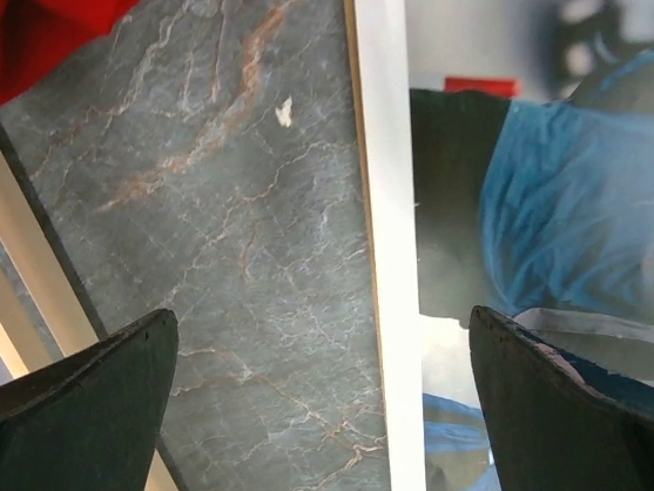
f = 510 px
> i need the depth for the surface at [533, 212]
Depth: 18.3 centimeters.
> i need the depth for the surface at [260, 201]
Depth: 20.8 centimeters.
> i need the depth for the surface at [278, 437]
Depth: 25.7 centimeters.
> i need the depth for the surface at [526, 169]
Depth: 17.8 centimeters.
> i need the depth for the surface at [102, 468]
Depth: 9.8 centimeters.
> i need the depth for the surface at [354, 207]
Depth: 20.0 centimeters.
